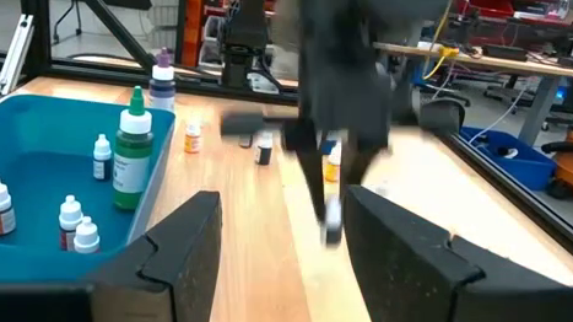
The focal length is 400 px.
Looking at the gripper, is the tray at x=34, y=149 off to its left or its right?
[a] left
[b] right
a
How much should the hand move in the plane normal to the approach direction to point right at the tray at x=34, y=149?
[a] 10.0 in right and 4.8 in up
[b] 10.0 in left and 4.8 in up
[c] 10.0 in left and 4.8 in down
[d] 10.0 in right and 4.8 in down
c
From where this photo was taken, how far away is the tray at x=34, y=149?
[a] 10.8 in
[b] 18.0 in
b
